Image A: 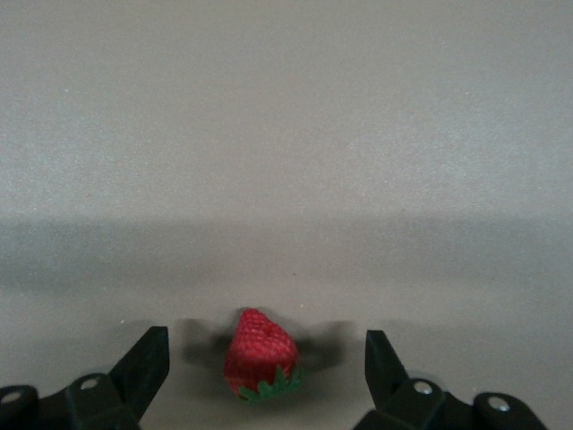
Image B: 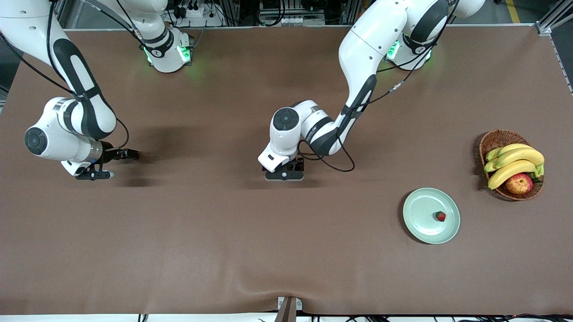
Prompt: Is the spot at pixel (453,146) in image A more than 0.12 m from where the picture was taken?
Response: Yes

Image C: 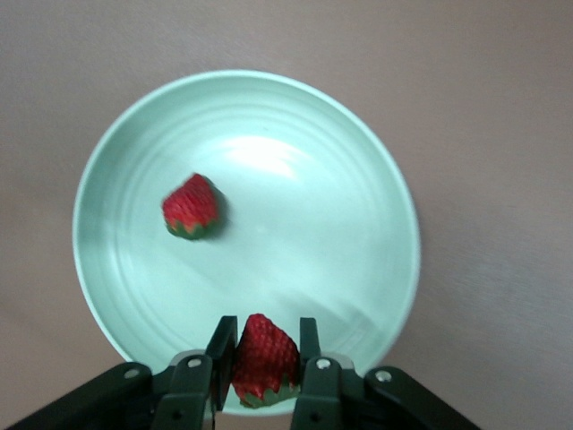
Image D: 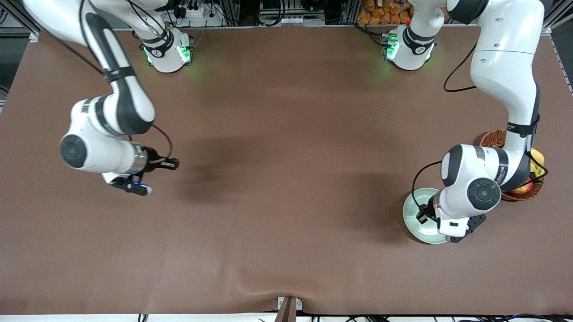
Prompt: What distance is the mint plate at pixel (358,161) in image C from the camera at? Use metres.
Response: 0.194 m

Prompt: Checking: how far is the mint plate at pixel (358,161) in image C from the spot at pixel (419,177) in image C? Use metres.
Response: 0.040 m

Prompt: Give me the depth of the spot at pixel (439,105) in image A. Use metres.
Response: 0.159 m

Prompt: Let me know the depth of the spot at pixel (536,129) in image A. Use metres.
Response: 0.161 m

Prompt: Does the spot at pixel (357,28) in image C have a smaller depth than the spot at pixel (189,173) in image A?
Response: No

